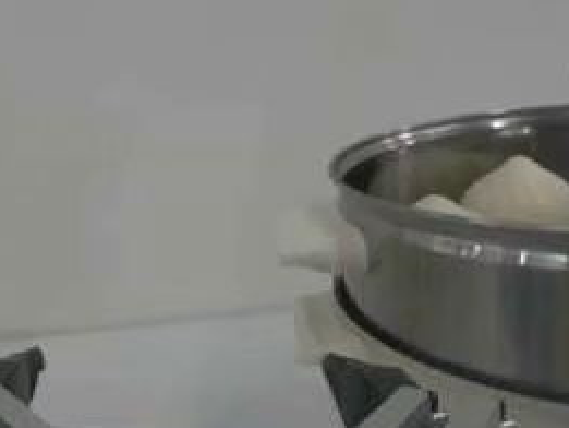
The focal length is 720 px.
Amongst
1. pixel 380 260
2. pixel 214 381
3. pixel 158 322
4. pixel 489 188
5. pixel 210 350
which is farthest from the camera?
pixel 158 322

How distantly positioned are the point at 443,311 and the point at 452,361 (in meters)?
0.023

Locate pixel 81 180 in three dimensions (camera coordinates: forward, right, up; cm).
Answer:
(70.8, -20.7, 3.4)

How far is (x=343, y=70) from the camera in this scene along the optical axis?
718 mm

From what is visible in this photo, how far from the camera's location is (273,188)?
0.740m

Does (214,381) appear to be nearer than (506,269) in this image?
No

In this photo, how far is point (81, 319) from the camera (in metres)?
0.749

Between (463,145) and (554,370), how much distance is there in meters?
0.230

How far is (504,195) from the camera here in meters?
0.476

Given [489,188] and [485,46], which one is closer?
[489,188]

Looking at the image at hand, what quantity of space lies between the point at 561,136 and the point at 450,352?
249mm

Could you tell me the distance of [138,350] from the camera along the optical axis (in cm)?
70.1

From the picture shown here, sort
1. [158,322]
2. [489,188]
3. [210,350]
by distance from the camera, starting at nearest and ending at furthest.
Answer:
[489,188], [210,350], [158,322]

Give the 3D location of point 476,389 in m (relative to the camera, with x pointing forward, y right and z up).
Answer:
(0.331, 0.081, -0.075)

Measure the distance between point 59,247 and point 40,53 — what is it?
0.200 metres

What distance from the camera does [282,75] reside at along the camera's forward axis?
710 mm

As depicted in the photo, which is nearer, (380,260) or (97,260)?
(380,260)

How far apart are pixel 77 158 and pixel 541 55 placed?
467 mm

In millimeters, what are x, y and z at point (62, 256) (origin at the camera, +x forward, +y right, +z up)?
(727, -233, -45)

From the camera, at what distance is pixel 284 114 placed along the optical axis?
2.364ft

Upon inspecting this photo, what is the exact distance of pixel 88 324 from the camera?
750mm

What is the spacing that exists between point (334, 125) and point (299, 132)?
0.115ft

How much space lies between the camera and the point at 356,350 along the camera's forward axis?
1.266ft
